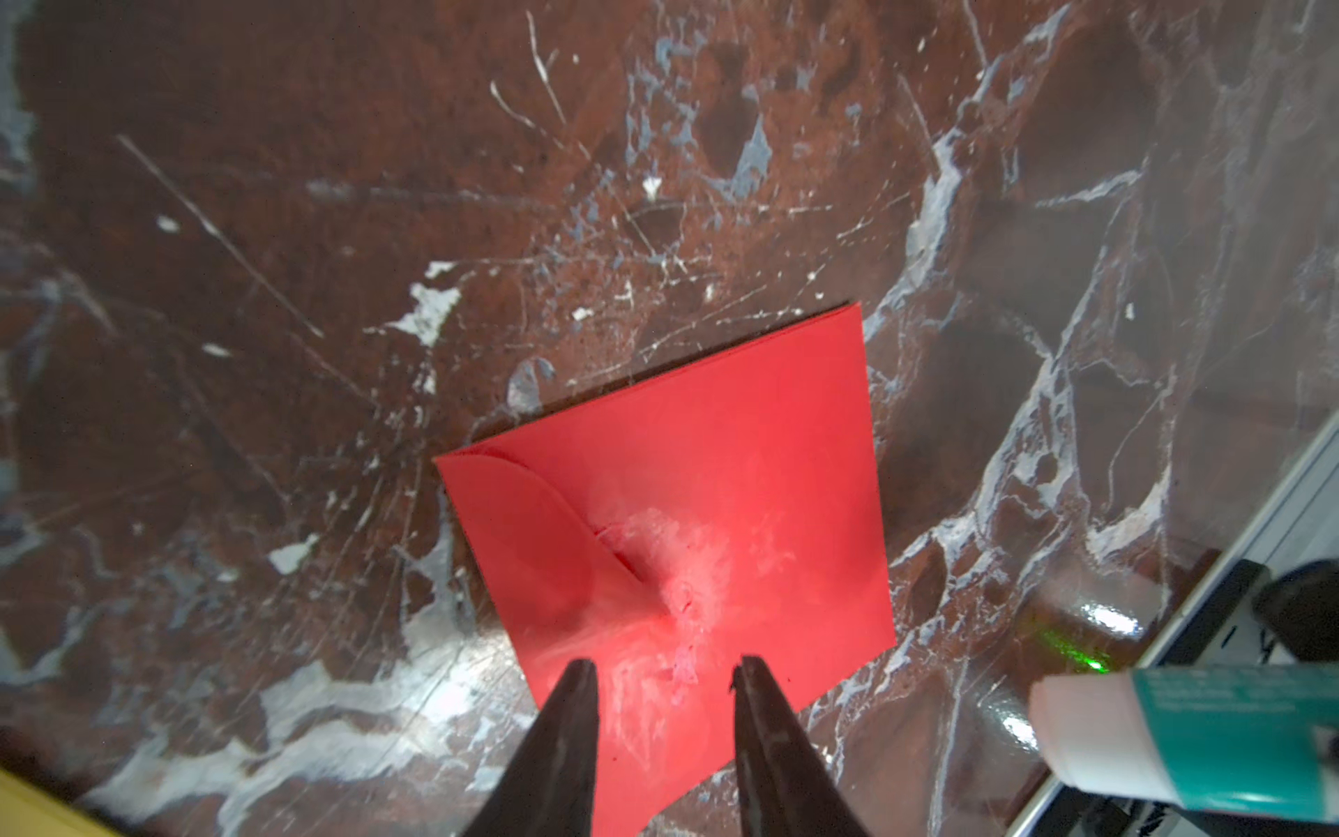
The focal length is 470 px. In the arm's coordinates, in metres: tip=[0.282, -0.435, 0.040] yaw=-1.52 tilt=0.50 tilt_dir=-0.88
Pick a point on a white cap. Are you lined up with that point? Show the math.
White cap: pixel (1085, 713)
Spot straight below the gripper: (632, 624)
Gap right in the image ≈ 0.084 m
Gap up in the image ≈ -0.010 m
Image right, in the arm's axes = (cos(yaw), sin(yaw)) = (cos(-1.52), sin(-1.52)) = (0.051, -0.999)
Image up, in the arm's axes = (-sin(yaw), cos(yaw)) = (0.999, 0.051)
Move = gap right × image right + gap up × image up = 0.084 × (0.051, -0.999) + (-0.010) × (0.999, 0.051) = (-0.006, -0.084) m
New position = tip + move = (0.282, -0.435) + (-0.006, -0.084) = (0.276, -0.519) m
Length of the move = √((-0.006)² + (-0.084)²) = 0.084 m
Lined up (within 0.02 m)? 0.084 ≥ 0.02, so no
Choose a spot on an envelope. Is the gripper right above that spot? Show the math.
Envelope: pixel (671, 518)
Spot straight below the gripper: (632, 624)
Gap right in the image ≈ 0.010 m
Gap up in the image ≈ 0.023 m
Image right, in the arm's axes = (cos(yaw), sin(yaw)) = (cos(-1.52), sin(-1.52)) = (0.051, -0.999)
Image up, in the arm's axes = (-sin(yaw), cos(yaw)) = (0.999, 0.051)
Move = gap right × image right + gap up × image up = 0.010 × (0.051, -0.999) + 0.023 × (0.999, 0.051) = (0.023, -0.009) m
New position = tip + move = (0.282, -0.435) + (0.023, -0.009) = (0.305, -0.444) m
Length of the move = √(0.023² + (-0.009)²) = 0.025 m
Lined up (within 0.02 m)? 0.025 ≥ 0.02, so no
